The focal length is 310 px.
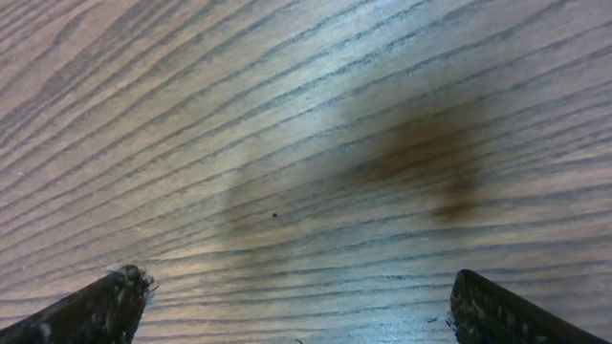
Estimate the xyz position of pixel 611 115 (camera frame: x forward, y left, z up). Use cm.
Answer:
(10.0, -10.0, 1.8)

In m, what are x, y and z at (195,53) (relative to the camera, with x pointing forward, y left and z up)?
(0.132, 0.046, 0.050)

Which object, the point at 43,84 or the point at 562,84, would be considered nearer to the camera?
the point at 562,84

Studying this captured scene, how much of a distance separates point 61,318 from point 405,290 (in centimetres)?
11.6

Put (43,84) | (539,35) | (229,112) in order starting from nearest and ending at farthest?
1. (539,35)
2. (229,112)
3. (43,84)

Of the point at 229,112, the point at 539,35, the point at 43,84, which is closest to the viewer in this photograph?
the point at 539,35

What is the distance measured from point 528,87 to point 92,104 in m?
0.186

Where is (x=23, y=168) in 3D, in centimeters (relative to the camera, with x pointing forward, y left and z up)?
(17.2, 15.7, 0.1)

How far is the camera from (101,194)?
161 millimetres

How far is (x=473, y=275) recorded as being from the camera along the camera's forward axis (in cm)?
8.6

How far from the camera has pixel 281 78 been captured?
4.93 inches

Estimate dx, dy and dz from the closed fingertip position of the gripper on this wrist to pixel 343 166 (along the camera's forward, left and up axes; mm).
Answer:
(31, -17, 36)

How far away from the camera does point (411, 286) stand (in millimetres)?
129

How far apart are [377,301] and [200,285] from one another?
0.087 meters

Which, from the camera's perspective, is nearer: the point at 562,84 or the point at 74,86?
the point at 562,84

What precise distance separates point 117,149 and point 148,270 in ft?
0.215

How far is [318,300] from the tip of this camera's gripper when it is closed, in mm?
53

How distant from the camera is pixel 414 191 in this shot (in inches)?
4.75

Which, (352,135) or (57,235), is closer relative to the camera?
(352,135)

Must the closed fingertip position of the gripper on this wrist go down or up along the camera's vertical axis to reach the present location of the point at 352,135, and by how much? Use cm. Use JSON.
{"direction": "up", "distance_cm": 4.9}

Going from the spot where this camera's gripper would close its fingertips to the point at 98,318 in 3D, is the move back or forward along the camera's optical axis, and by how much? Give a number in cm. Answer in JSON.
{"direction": "back", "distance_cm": 2.3}

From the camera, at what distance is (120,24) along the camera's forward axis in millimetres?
139

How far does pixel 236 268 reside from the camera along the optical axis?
0.149 metres

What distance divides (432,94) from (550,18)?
0.041 m

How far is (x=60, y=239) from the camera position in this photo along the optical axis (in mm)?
175

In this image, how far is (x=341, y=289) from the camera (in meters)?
0.137

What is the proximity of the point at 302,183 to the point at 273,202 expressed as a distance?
0.016 meters
